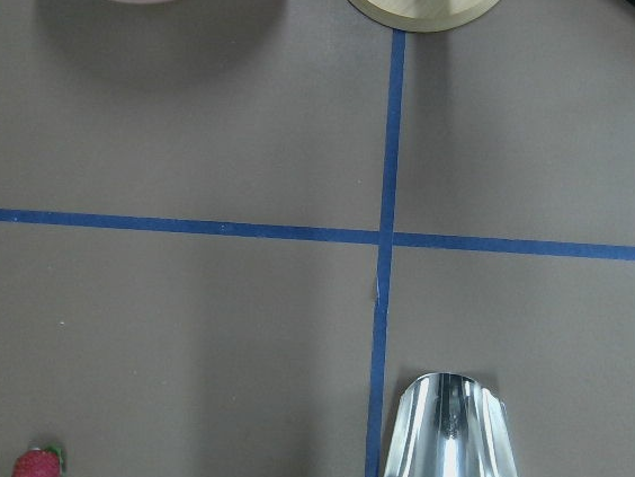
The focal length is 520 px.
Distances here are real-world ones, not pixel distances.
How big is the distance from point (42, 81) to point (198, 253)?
0.189 m

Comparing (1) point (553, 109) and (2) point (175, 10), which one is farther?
(2) point (175, 10)

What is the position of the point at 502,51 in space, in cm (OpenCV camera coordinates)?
(14.1, -14.2, 39.0)

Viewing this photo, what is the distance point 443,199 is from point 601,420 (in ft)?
0.639

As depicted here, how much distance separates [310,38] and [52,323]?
0.297 meters

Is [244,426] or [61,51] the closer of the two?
[244,426]

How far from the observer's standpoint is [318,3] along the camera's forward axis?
404mm

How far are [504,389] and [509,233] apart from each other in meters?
0.114

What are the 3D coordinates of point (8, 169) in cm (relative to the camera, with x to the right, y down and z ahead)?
(-24.6, -5.5, 41.7)

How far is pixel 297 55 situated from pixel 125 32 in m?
0.140

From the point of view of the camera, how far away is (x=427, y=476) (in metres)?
0.359

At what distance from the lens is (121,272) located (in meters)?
0.405

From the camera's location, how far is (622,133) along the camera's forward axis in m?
0.380

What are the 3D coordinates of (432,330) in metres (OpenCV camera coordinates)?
(0.085, 0.068, 0.384)

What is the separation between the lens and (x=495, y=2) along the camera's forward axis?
1.276 ft

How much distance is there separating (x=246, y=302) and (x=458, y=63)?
0.798 ft

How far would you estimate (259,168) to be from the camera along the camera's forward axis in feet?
1.315

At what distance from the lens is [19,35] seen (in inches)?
16.64

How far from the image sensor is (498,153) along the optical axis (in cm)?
38.7

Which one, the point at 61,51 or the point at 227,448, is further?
the point at 61,51

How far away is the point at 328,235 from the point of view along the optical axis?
0.394 meters
